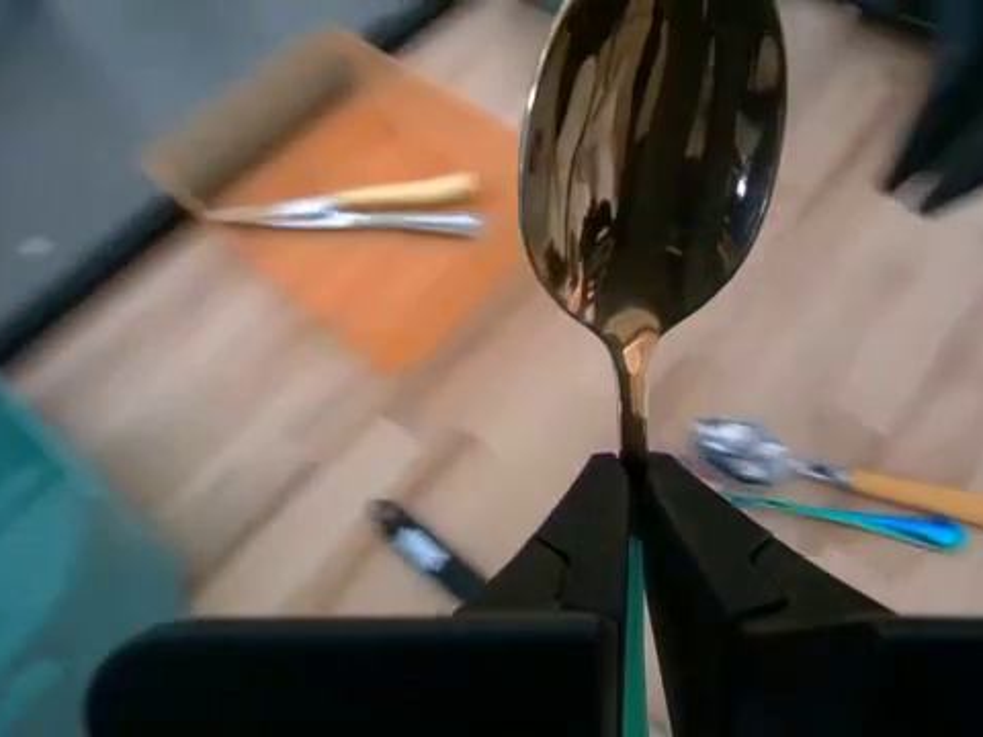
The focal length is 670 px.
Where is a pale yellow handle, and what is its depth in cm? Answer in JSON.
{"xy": [961, 504], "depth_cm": 39.0}
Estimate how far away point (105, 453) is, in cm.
44.1
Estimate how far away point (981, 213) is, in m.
0.49
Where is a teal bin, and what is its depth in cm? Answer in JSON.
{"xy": [5, 580], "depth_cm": 40.3}
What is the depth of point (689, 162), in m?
0.10
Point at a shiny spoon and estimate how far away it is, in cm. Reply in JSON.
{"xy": [656, 109], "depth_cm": 9.6}
